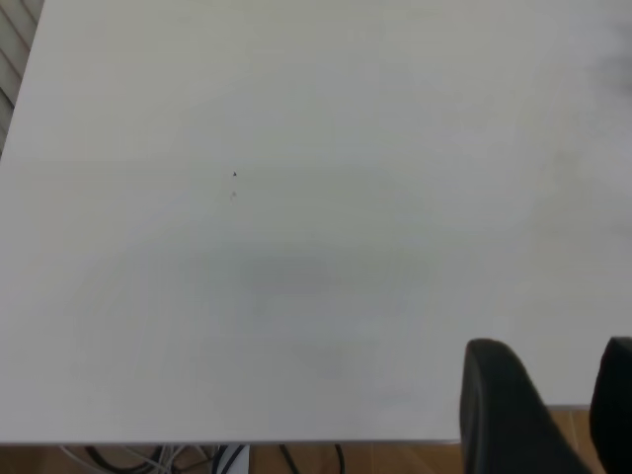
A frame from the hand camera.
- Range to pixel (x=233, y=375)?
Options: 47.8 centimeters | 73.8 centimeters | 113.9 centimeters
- 47.8 centimeters
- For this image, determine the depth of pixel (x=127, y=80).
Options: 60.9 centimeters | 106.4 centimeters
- 60.9 centimeters
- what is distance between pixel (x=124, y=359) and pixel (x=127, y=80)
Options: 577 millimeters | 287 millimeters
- 287 millimeters
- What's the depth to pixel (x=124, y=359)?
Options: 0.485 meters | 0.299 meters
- 0.485 meters
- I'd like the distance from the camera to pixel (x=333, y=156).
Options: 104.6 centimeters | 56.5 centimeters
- 56.5 centimeters
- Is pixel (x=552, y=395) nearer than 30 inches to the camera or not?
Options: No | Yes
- Yes
